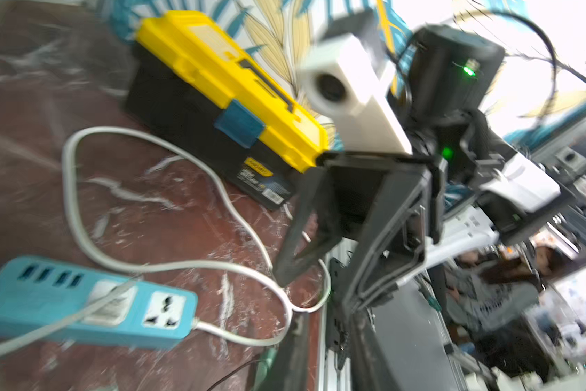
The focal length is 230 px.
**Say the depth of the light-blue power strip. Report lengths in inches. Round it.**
It's 9 inches away.

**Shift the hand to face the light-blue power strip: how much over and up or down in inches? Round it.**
Shift 8 inches to the left and 5 inches down.

